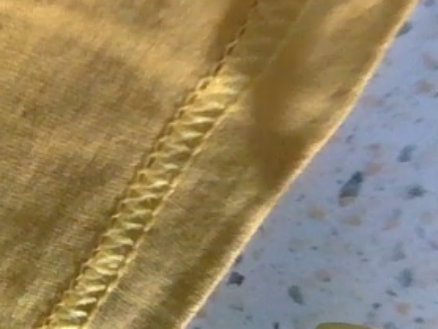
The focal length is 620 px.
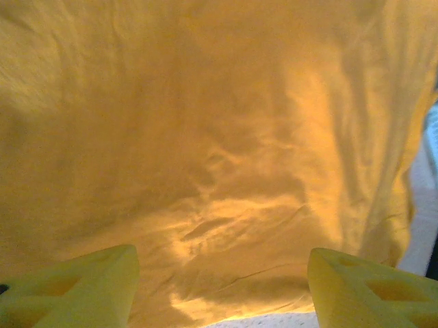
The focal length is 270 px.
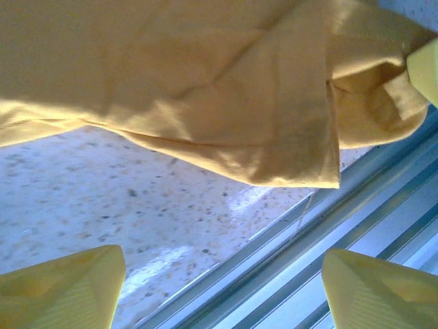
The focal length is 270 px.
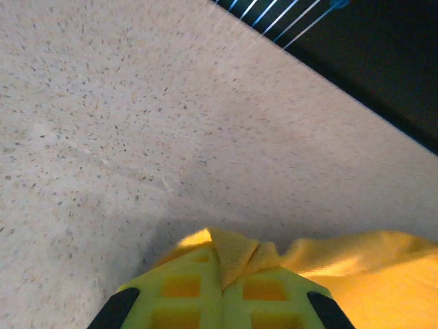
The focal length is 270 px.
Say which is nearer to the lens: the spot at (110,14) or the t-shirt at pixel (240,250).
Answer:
The t-shirt at pixel (240,250).
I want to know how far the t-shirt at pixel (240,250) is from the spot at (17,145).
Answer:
8.3 in.
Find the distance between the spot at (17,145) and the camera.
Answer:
8.2 in.
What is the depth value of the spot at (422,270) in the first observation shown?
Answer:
4.2 in.
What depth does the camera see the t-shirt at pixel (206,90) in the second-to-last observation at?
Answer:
5.5 in.
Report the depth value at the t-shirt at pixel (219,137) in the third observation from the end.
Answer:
8.9 in.
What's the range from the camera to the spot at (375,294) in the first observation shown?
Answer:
4.2 in.
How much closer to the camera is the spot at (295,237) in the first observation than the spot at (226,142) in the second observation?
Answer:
5.2 in.
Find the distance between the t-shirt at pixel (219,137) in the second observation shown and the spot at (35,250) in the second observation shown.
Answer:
5.9 in.
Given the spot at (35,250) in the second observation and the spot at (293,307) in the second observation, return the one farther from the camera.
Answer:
The spot at (293,307) in the second observation.
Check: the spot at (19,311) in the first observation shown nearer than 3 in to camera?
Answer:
No.
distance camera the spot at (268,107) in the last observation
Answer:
13.0 in.
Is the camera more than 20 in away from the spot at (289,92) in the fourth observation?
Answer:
No.
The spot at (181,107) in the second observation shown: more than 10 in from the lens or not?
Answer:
No.
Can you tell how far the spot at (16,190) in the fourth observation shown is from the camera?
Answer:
8.0 in.
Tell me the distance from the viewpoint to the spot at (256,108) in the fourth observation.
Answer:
12.6 in.
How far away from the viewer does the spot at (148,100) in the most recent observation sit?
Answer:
10.3 in.
